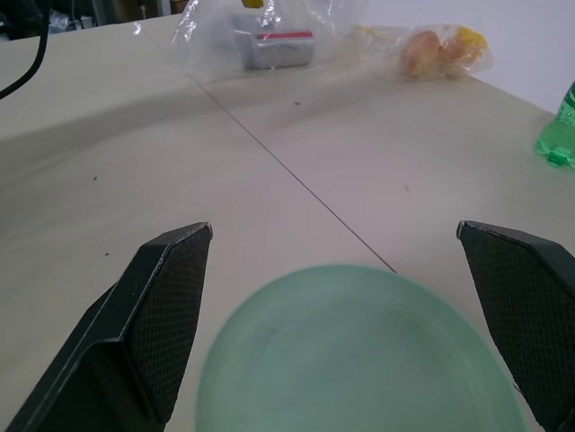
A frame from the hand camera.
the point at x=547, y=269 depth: 7 centimeters
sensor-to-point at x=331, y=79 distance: 55 centimeters
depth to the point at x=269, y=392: 22 centimeters
